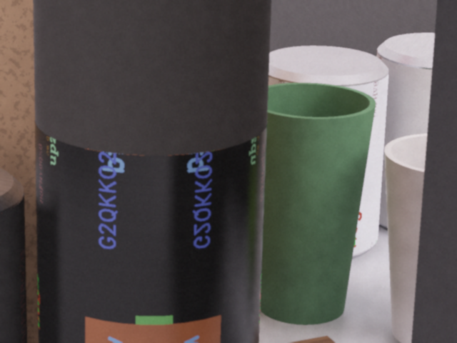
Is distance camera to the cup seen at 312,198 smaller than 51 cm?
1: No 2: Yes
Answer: 1
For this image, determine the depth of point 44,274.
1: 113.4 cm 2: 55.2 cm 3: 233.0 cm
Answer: 2
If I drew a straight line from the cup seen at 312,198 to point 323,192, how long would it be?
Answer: 0.6 cm
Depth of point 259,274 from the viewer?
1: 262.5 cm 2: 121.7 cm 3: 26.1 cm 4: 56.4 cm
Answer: 4
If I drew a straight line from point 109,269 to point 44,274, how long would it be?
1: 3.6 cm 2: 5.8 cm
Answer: 1
